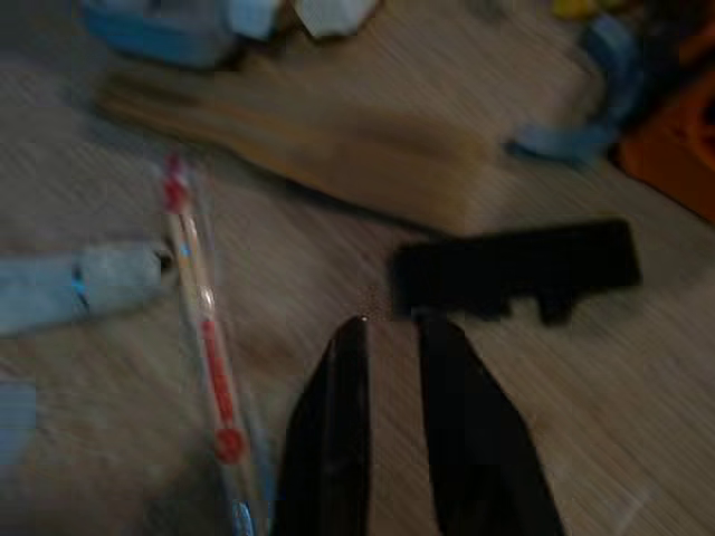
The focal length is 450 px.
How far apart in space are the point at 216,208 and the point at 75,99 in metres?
0.063

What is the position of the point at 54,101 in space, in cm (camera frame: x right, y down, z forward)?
(-10.1, -5.4, 14.9)

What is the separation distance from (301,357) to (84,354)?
6.3cm

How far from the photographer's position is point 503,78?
0.148 m

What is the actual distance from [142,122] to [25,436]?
0.324ft

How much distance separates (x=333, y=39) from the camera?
153 mm

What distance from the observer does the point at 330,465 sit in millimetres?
64

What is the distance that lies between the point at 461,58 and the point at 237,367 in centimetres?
12.2

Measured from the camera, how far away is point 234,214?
139mm

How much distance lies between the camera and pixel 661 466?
12.2cm

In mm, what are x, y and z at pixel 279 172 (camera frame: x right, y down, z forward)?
(-24, -28, 139)

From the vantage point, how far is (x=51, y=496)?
0.125 m

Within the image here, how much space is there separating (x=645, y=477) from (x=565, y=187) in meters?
0.086

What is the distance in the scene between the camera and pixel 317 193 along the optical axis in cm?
14.3

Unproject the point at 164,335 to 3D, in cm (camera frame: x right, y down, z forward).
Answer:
(-5.6, 2.1, 13.0)

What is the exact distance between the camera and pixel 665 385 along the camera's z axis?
126 millimetres

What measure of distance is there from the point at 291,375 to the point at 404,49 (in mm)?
111

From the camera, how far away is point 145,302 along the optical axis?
0.134 meters
